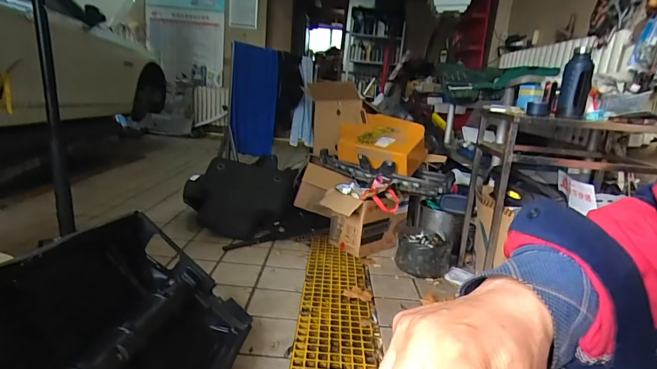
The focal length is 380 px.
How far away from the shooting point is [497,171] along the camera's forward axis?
69.93 inches

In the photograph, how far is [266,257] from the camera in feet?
6.471

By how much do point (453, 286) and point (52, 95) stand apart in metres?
1.711

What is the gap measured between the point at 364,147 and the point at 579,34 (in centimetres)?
139.7

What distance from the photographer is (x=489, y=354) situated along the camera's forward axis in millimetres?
221

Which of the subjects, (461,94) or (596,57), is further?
(461,94)

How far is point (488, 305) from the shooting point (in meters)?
0.256

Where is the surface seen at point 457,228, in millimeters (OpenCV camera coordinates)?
(715, 243, 2123)

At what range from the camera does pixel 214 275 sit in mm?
1761

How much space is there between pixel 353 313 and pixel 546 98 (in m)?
1.235

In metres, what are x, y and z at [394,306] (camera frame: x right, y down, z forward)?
(0.276, 0.508, 1.594)

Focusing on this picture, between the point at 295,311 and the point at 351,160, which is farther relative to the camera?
the point at 351,160

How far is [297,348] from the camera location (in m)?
1.295

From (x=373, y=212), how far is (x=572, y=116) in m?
0.998

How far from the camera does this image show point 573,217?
0.325 m

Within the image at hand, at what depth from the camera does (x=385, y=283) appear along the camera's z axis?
1.828 m

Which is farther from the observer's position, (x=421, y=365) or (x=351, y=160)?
(x=351, y=160)

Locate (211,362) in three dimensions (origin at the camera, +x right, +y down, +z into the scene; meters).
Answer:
(-0.342, 0.523, 1.120)

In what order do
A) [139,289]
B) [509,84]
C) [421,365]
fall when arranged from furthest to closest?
[509,84]
[139,289]
[421,365]

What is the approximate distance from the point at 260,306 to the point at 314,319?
23.3 centimetres

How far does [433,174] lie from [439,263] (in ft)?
2.047

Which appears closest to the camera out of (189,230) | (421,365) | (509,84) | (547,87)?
(421,365)

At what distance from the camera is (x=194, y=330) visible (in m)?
1.154
